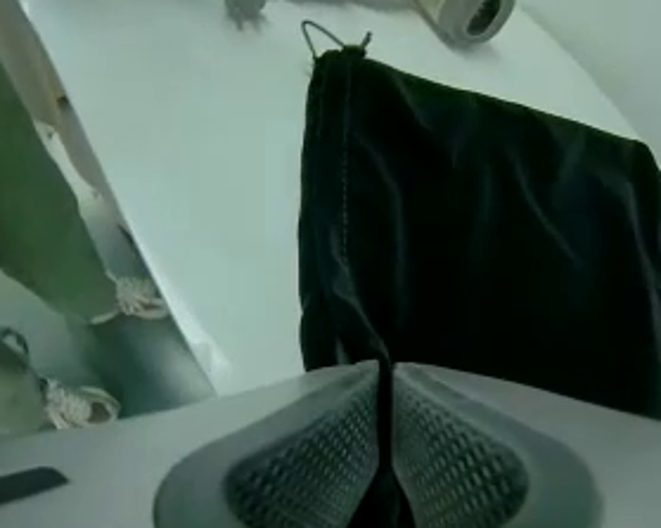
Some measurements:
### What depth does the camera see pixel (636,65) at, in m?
0.318m.

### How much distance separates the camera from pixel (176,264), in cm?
15.7cm.

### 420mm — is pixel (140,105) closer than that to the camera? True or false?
True.

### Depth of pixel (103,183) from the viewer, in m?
0.160m.

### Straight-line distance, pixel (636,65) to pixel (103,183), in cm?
57.4cm.

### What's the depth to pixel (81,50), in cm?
18.1cm.

